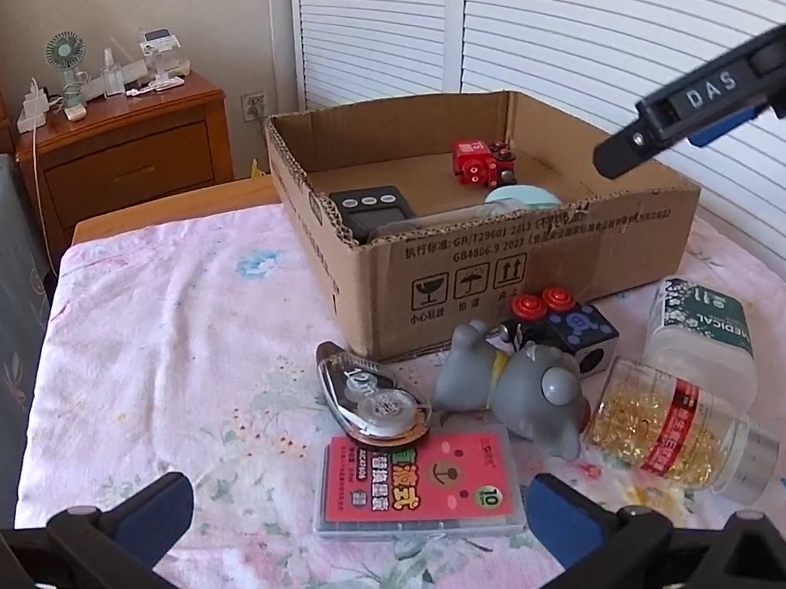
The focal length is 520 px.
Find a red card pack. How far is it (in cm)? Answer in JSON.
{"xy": [423, 483], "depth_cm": 21.7}
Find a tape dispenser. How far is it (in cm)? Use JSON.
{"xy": [374, 400], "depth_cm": 23.6}
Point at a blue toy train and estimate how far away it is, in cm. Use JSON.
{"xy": [569, 326], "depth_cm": 25.9}
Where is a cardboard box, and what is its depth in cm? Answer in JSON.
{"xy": [506, 277], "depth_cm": 27.1}
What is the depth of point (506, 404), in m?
0.22
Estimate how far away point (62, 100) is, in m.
1.01
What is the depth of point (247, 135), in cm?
150.9
